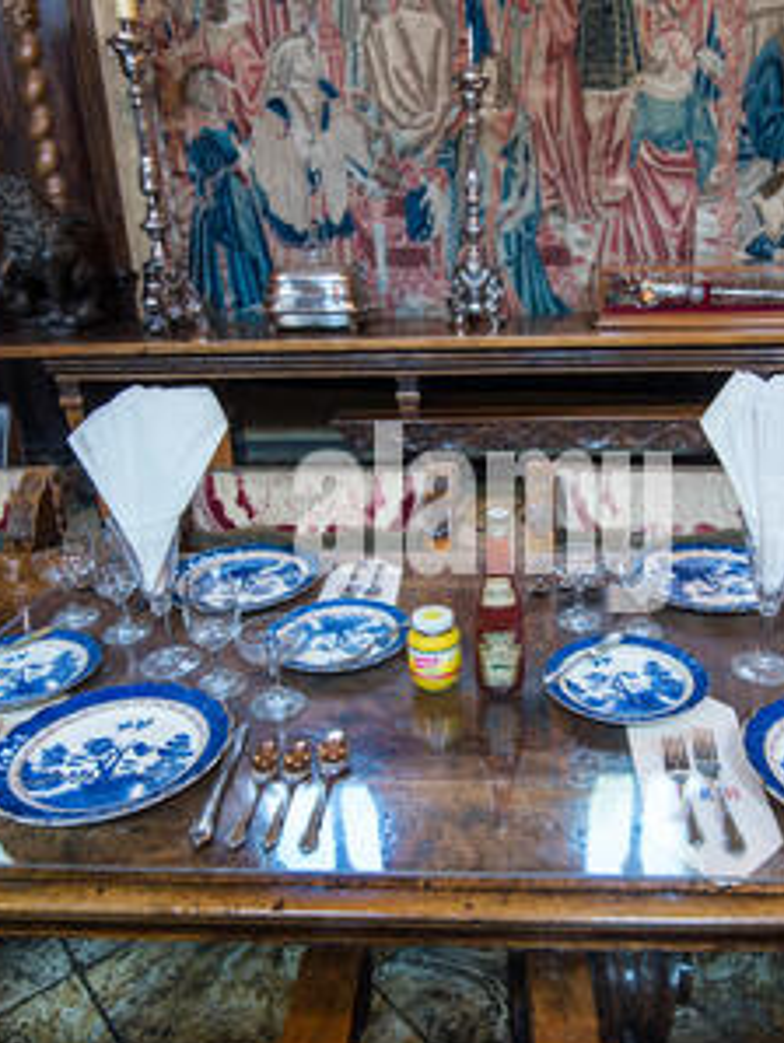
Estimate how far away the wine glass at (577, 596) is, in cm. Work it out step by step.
Edges: (580, 558), (580, 634)
Real size ≈ 11.9 cm
Size in pixels = 634 - 558 = 76 px
Focal length ≈ 820 px
Depth = focal length * real size / size in pixels = 820 * 11.9 / 76 = 128.4 cm
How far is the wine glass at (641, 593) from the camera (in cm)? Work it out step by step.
Edges: (644, 551), (637, 635)
Real size ≈ 13.2 cm
Size in pixels = sqrt((644 - 637)^2 + (635 - 551)^2) = 84 px
Depth = focal length * real size / size in pixels = 820 * 13.2 / 84 = 128.9 cm
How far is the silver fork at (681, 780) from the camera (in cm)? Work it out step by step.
Edges: (674, 736), (690, 844)
Real size ≈ 11.8 cm
Size in pixels = sqrt((690 - 674)^2 + (844 - 736)^2) = 109 px
Depth = focal length * real size / size in pixels = 820 * 11.8 / 109 = 88.8 cm
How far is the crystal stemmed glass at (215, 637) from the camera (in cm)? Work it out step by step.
Edges: (210, 578), (215, 698)
Real size ≈ 16.1 cm
Size in pixels = sqrt((215 - 210)^2 + (698 - 578)^2) = 120 px
Depth = focal length * real size / size in pixels = 820 * 16.1 / 120 = 110.0 cm
